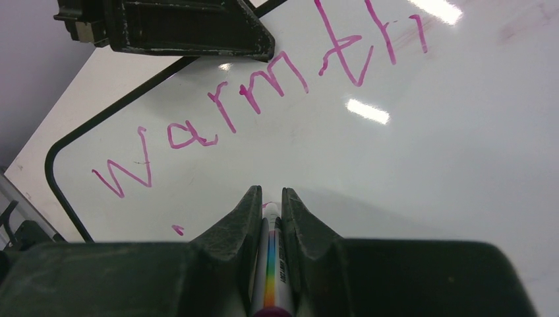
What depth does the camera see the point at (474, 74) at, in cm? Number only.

16.3

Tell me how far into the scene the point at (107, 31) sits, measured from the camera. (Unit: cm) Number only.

14.2

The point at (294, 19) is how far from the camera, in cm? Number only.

16.8

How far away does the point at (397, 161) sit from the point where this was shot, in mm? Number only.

176

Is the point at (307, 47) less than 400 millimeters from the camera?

yep

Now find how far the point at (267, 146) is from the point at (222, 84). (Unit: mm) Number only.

48

